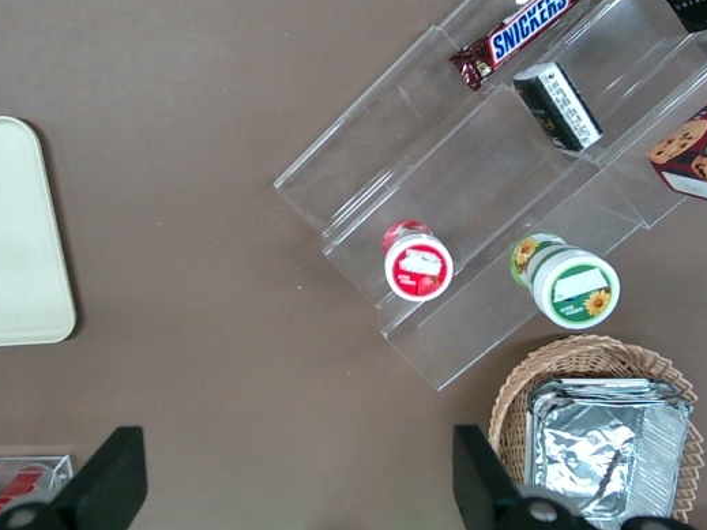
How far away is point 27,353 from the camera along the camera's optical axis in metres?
0.63

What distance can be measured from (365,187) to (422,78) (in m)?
0.12

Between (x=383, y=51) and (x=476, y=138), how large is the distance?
0.13 metres

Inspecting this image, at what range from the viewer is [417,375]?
0.64 m

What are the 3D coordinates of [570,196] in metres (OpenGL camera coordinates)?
(0.191, 0.060, -0.482)

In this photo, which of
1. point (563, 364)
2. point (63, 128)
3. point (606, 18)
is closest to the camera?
point (606, 18)

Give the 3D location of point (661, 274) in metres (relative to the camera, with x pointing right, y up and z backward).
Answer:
(0.333, -0.010, -0.600)

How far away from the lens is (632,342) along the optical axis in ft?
2.03

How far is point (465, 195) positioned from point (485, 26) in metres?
0.17

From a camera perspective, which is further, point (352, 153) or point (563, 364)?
point (563, 364)

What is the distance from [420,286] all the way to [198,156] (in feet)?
1.00

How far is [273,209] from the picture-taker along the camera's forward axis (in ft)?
1.91

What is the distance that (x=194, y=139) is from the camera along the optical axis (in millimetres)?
561

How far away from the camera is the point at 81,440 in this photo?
668 millimetres

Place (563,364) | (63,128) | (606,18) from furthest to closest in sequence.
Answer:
(563,364)
(63,128)
(606,18)

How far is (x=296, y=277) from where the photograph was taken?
0.60m

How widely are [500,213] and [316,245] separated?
0.20 m

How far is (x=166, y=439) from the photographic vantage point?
661mm

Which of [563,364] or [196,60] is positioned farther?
[563,364]

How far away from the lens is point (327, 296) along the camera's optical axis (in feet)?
2.00

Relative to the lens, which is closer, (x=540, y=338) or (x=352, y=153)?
(x=352, y=153)

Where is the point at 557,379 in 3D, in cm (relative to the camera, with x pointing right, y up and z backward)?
(22.3, -12.5, -60.5)

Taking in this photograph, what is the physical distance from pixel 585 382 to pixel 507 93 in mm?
314
